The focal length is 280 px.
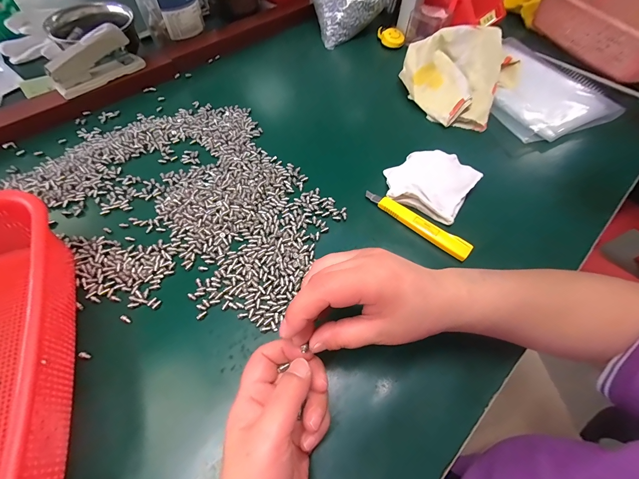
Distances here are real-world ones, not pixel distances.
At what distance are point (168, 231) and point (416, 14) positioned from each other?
0.560 m

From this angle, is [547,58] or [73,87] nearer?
[73,87]

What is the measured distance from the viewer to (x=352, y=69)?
2.089 feet

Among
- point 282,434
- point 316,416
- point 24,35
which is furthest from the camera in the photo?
point 24,35

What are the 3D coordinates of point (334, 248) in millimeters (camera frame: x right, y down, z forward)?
(17, 10, 322)

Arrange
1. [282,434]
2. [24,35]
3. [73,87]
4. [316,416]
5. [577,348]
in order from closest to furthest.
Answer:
1. [282,434]
2. [316,416]
3. [577,348]
4. [73,87]
5. [24,35]

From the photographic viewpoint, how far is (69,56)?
383 mm

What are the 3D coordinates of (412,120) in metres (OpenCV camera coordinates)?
(0.200, -0.256, 0.614)

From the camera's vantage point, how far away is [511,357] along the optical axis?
0.840 feet

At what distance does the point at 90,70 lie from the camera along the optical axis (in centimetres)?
40.4

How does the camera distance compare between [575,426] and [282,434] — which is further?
[575,426]

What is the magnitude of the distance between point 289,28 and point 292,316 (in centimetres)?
84.1

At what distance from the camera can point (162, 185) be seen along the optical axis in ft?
1.168

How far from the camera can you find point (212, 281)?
0.294 m

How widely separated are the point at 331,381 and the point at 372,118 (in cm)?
62.4

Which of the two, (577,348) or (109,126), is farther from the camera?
(109,126)

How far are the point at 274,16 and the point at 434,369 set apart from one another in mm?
696

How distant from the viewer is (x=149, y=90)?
1.494ft

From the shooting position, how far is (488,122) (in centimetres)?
42.7

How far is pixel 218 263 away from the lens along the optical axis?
0.304m

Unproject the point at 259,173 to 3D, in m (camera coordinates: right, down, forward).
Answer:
(-0.077, -0.085, 0.368)

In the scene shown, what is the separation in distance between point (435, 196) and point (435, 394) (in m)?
0.212

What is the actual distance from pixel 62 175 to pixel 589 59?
2.898ft
